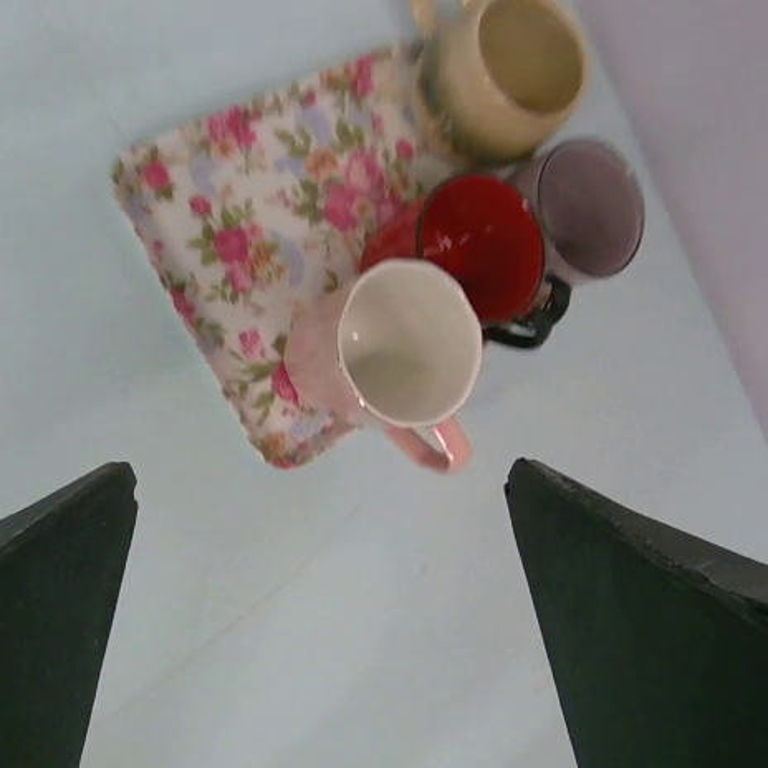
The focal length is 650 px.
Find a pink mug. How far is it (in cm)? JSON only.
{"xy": [381, 355], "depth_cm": 41.9}
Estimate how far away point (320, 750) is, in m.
0.415
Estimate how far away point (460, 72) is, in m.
0.380
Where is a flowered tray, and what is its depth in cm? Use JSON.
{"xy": [254, 206], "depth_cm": 41.1}
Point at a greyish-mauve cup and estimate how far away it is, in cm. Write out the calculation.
Location: (580, 186)
Opposite edges: (558, 146), (615, 273)
Apparent size = √((615 - 558)² + (273 - 146)²) = 139 px
Real size ≈ 8.7 cm
Distance = focal length · real size / apparent size = 650 · 8.7 / 139 = 40.7 cm
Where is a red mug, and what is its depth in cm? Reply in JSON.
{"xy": [474, 227], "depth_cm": 41.5}
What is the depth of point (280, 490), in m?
0.412
